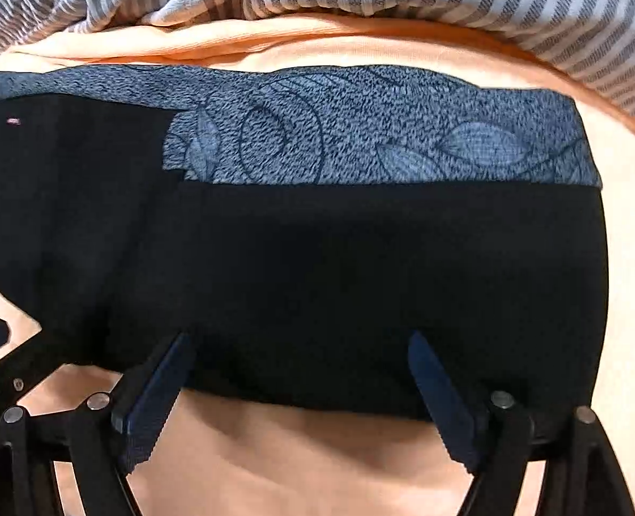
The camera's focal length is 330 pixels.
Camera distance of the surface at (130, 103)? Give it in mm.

176

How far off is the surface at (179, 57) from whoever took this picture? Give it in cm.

19.0

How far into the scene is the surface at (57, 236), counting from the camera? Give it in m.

0.163

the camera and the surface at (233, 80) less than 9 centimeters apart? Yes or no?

No.

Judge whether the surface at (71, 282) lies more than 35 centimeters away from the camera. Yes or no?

No.

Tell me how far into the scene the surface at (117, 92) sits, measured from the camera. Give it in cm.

17.4

